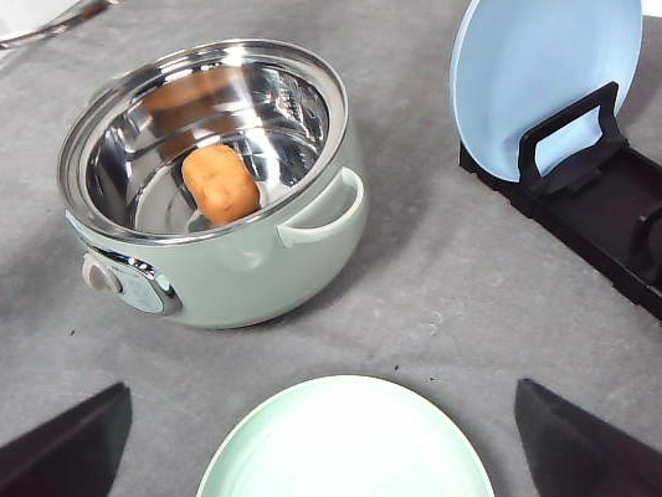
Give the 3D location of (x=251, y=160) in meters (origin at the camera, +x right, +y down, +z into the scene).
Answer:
(-0.079, -0.087, 0.560)

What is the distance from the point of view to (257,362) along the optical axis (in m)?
0.468

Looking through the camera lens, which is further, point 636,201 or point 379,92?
point 379,92

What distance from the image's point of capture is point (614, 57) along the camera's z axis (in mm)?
515

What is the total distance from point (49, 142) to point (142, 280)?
397mm

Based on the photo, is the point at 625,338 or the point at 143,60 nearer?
the point at 625,338

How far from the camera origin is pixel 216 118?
0.543 m

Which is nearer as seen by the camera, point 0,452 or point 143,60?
point 0,452

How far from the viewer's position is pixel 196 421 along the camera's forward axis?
0.444 meters

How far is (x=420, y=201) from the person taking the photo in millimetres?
549

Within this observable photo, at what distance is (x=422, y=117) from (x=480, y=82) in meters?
0.153

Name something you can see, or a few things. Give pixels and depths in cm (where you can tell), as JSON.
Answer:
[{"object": "black dish rack", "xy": [625, 230]}, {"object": "orange-brown potato", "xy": [222, 182], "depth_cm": 47.2}, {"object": "sage-green steamer", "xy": [226, 266], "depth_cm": 40.3}, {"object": "empty green plate", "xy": [343, 477], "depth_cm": 39.2}, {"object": "blue plate", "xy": [543, 56], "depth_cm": 49.8}]

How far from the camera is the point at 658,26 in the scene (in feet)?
2.134

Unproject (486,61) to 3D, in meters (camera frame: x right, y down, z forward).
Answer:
(0.127, -0.153, 0.468)

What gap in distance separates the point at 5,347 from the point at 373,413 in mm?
354

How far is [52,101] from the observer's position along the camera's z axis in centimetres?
76.4

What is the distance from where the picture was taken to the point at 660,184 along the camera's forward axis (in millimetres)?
497

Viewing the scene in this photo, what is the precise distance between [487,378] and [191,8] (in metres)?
0.714
